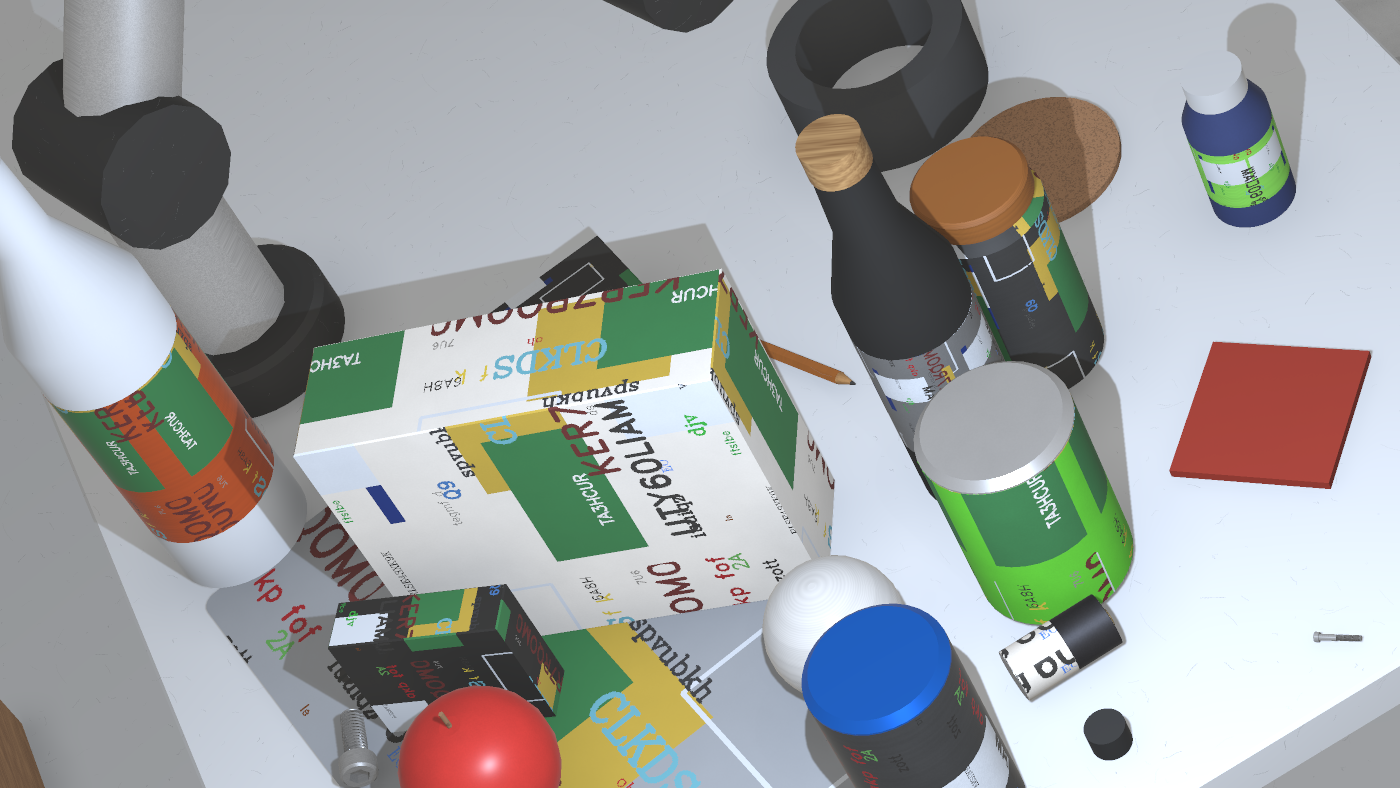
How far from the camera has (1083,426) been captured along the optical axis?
1.515 m

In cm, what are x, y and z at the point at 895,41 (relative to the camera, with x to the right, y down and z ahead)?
(10.6, -19.1, 184.6)

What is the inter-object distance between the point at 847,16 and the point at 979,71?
0.273ft

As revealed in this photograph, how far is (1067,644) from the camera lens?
1.527 meters

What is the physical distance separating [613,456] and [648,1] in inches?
12.25

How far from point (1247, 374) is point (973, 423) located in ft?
0.564

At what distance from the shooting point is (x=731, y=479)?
156.3 centimetres

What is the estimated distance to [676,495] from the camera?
1575 millimetres

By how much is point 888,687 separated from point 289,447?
0.509 metres

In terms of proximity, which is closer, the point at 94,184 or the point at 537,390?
the point at 537,390

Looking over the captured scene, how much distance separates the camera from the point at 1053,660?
1526 mm

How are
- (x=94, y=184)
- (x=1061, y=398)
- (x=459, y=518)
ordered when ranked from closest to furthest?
(x=1061, y=398) → (x=459, y=518) → (x=94, y=184)

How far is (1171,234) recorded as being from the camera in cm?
169.1

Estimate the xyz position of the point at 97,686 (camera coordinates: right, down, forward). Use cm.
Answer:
(-52.7, 25.6, 298.3)

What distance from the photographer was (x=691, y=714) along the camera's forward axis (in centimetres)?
160.6

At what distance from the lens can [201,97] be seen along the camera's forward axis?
203.8 cm

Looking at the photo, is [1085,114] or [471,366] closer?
[471,366]

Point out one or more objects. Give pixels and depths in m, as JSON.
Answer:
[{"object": "bolt", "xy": [1335, 637], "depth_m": 1.502}]
